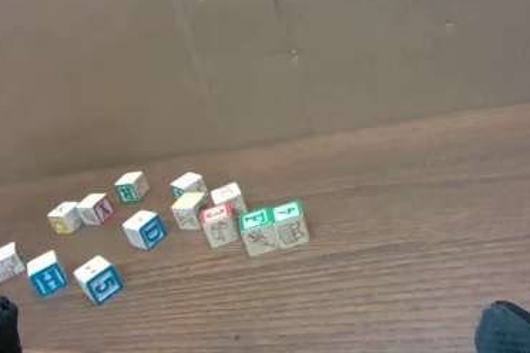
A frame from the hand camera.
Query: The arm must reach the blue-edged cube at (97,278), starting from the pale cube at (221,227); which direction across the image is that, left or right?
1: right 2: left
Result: 2
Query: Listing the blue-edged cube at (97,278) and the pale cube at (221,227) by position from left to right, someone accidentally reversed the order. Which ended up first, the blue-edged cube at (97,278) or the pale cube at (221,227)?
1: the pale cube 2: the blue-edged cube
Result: 1
